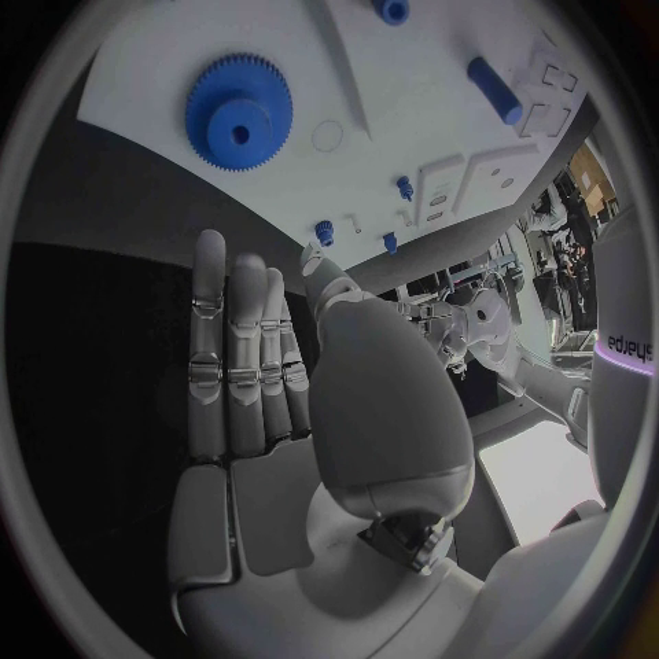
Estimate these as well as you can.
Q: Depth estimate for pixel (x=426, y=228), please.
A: about 26.5 cm
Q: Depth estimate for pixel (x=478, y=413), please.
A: about 215.8 cm
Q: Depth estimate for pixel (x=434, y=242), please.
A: about 34.8 cm
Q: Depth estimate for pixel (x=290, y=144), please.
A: about 10.3 cm
